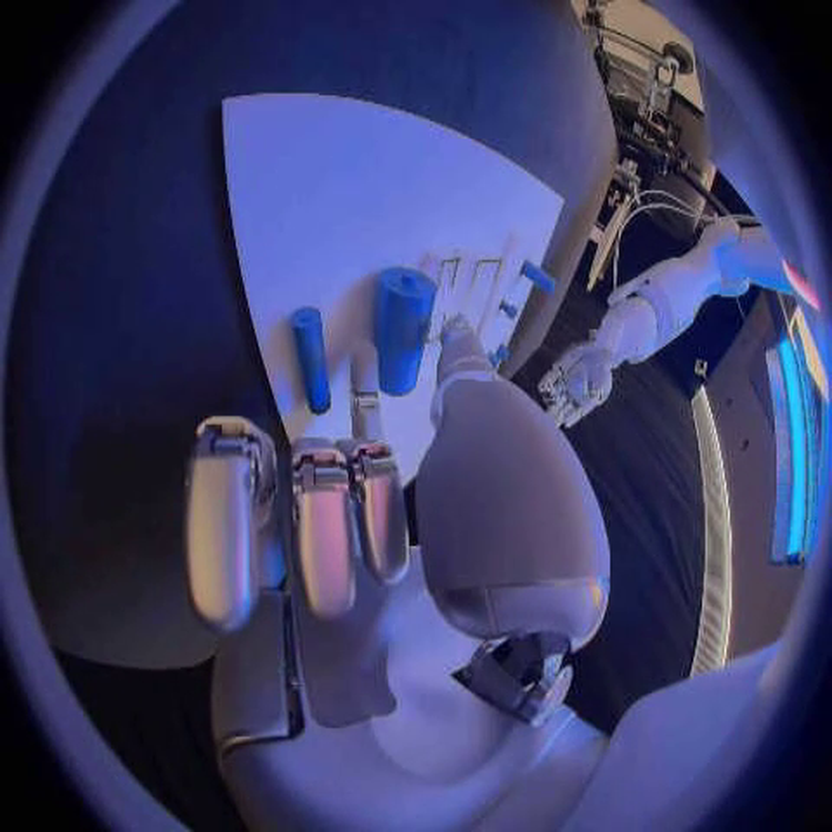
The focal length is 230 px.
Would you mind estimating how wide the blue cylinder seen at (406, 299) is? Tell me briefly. 1.1 inches wide.
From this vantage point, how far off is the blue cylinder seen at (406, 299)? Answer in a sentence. Its depth is about 4.4 inches.
